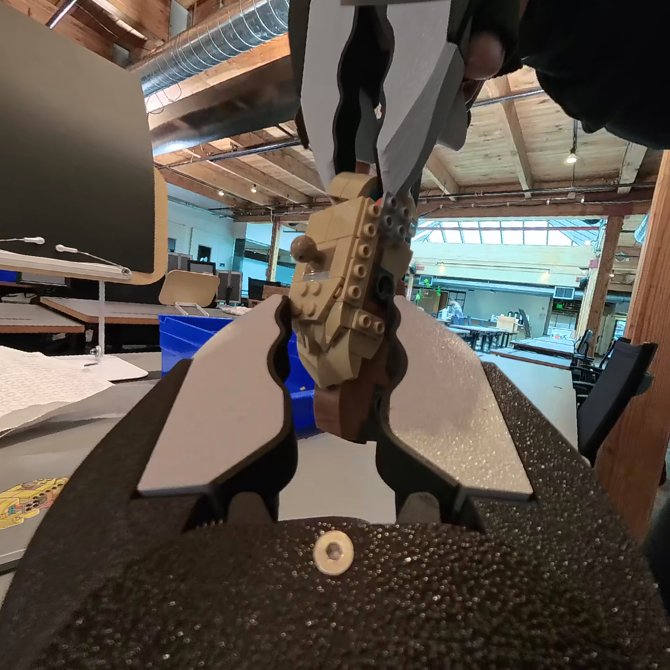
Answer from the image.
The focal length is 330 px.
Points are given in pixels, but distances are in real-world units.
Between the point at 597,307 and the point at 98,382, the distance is six hundred three centimetres.
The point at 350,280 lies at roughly twelve centimetres from the camera.
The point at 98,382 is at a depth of forty-two centimetres.
